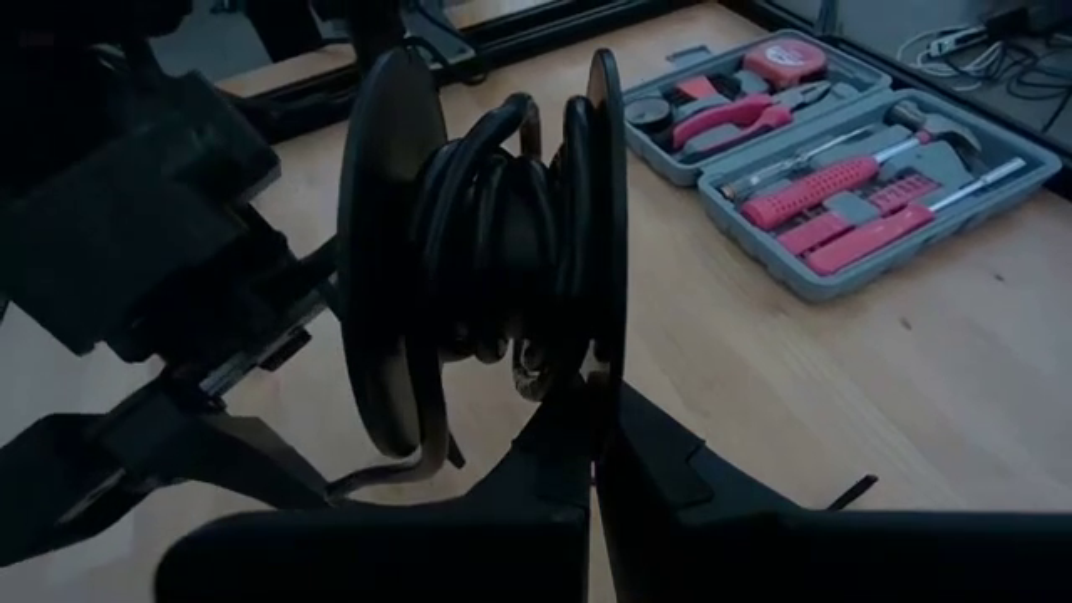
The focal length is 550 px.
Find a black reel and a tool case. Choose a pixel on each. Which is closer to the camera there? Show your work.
Black reel: pixel (481, 231), depth ≈ 10.6 cm
Tool case: pixel (925, 173), depth ≈ 36.5 cm
Compare the depths: 10.6 < 36.5
Answer: black reel
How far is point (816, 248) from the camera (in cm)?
33.4
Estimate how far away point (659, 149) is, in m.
0.41
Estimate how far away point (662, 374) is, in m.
0.31
